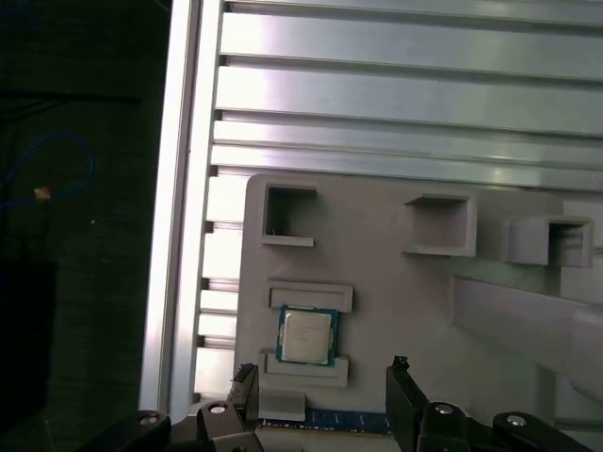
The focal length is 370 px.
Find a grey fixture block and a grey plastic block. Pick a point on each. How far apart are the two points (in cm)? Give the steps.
Grey fixture block: at (445, 217), depth ≈ 24.6 cm
Grey plastic block: at (281, 292), depth ≈ 24.4 cm
Offset across the image ≈ 11.9 cm
Depth offset = 24.6 − 24.4 = 0.2 cm
Straight-line distance = √(offset across the image² + depth offset²) = √(11.9² + 0.2²) = 11.9 cm
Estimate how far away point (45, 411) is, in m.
1.104
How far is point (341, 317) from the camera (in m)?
0.253
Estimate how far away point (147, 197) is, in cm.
112.6
